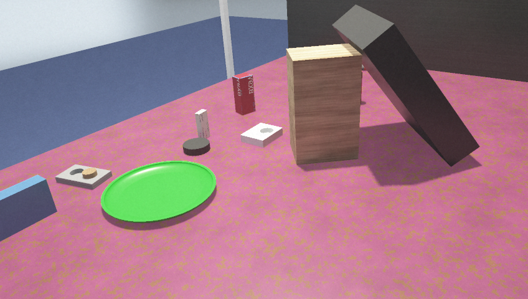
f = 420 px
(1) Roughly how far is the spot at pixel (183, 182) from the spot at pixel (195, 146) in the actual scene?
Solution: 4.1 inches
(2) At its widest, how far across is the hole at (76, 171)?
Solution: 0.8 inches
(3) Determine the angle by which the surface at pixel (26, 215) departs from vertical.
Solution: 0°
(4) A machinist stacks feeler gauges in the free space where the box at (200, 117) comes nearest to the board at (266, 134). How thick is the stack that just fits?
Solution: 2.7 inches
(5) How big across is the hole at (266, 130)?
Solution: 1.0 inches
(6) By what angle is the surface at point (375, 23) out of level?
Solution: 37°
